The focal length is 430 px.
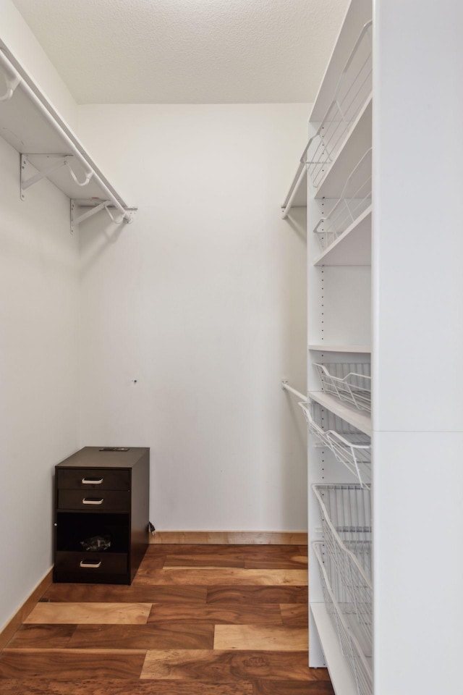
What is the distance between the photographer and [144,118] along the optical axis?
2613 mm

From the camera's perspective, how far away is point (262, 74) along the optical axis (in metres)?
2.33

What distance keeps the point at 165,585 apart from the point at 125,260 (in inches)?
70.9

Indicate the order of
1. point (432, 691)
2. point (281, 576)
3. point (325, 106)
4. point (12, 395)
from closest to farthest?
point (432, 691) → point (325, 106) → point (12, 395) → point (281, 576)

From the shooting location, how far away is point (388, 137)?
0.85m

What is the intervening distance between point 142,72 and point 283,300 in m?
1.45

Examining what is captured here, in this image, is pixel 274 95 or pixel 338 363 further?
pixel 274 95

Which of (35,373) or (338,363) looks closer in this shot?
(338,363)

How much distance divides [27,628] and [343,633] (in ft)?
4.43

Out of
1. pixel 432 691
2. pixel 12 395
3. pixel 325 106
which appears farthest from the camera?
pixel 12 395

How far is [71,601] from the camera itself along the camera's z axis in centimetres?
203

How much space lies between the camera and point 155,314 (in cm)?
263

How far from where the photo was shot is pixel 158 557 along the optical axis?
8.03 feet

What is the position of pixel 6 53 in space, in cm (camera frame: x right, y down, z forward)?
(-61, -80, 118)

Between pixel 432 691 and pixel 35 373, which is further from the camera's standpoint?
pixel 35 373

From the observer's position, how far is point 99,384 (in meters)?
2.63

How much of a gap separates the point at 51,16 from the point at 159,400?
196cm

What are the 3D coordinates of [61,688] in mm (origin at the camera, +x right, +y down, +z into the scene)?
(-586, 1176, 1498)

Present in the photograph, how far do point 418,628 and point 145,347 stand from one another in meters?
2.07

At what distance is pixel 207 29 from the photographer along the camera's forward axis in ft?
6.53

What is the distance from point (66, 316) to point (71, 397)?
0.46 meters

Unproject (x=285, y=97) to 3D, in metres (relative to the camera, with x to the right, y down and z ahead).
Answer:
(0.32, -1.47, 2.55)

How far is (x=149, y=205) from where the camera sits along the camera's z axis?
262 cm
